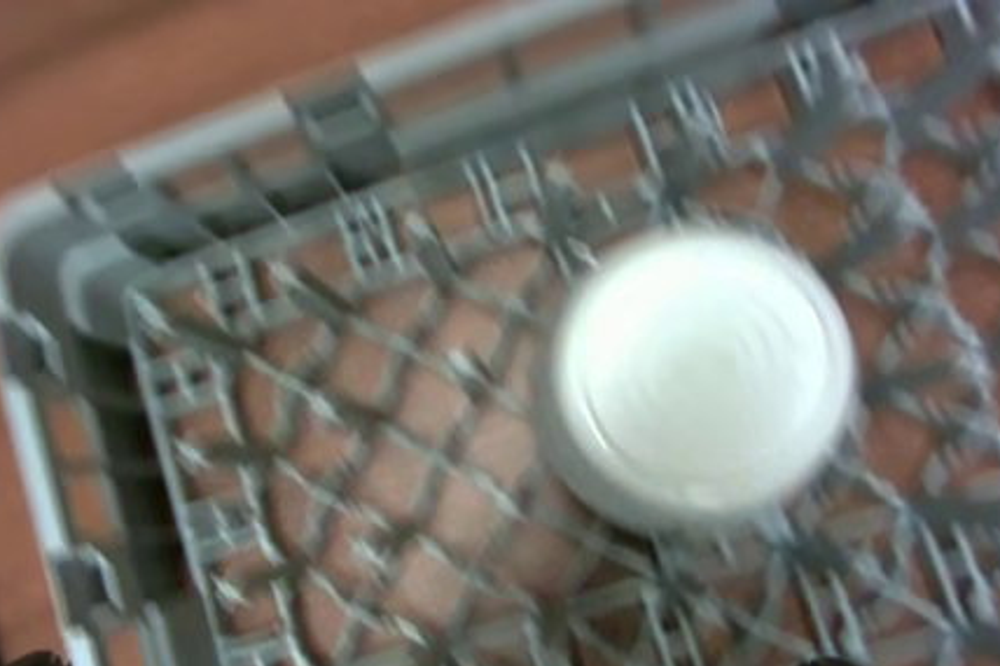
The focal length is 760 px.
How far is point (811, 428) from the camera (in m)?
0.248
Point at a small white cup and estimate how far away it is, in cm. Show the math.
Position in the image: (699, 361)
Opposite edges: (536, 379), (856, 379)
Size in the image = 856 - 536 = 320 px
Actual size: about 10.5 cm
Depth = focal length * actual size / size in the image = 760 * 10.5 / 320 = 24.9 cm
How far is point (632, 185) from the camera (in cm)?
34.8
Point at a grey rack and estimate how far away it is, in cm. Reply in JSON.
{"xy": [454, 664], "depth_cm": 34.3}
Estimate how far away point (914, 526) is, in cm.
31.4
